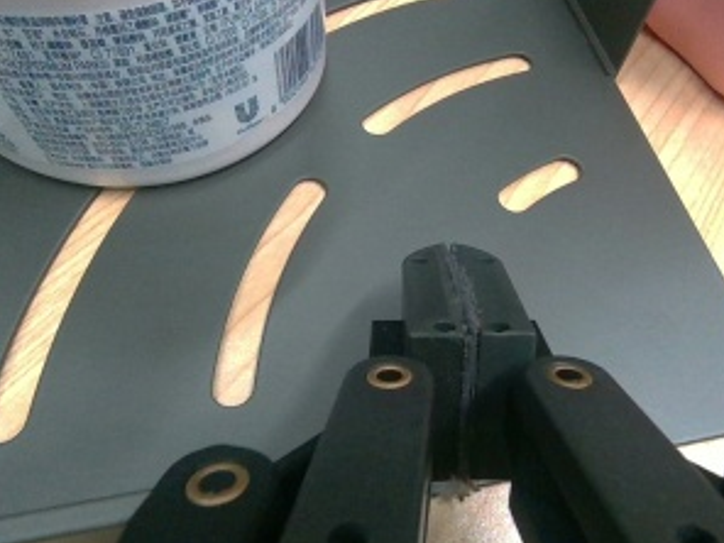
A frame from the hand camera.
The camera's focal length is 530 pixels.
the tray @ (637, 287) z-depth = 11.7 centimetres.
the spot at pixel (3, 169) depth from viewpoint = 12.9 centimetres.
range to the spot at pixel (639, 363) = 10.8 centimetres.
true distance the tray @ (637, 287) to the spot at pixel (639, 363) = 1.9 centimetres.
